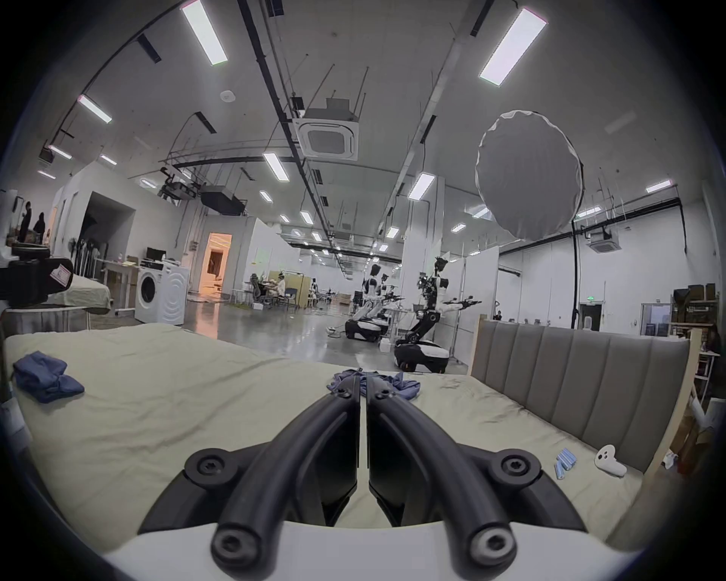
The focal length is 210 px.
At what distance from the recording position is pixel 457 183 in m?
6.25

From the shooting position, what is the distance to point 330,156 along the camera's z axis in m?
3.39

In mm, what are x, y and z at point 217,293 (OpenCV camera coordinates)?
(-5017, 92, 6371)

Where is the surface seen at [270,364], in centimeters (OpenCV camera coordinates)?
(-40.7, 32.6, 86.1)

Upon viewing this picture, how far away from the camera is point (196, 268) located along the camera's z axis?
20.057 feet

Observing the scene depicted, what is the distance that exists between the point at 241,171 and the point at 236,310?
4.98 m

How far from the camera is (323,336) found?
13.233 feet

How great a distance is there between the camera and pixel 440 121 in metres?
3.79

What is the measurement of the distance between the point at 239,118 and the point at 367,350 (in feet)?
21.94

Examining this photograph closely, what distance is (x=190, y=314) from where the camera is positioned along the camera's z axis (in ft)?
10.77

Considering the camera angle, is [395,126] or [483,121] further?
[395,126]

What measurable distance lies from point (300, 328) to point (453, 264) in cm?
338.6

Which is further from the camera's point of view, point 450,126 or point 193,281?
point 193,281

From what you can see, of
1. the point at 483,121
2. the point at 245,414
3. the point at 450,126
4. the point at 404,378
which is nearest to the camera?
the point at 245,414

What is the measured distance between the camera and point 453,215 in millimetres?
7246

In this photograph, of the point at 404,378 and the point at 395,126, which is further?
the point at 395,126

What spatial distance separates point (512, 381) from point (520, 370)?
0.06 meters

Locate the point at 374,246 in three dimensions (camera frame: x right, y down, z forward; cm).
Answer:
(45.8, -170.6, 802.7)

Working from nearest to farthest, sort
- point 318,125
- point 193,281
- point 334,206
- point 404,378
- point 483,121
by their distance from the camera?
point 404,378
point 318,125
point 483,121
point 193,281
point 334,206

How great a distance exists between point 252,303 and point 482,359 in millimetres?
6560

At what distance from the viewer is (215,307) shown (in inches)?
185.02

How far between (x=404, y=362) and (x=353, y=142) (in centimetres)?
335.6

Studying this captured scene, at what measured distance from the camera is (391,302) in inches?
178.38
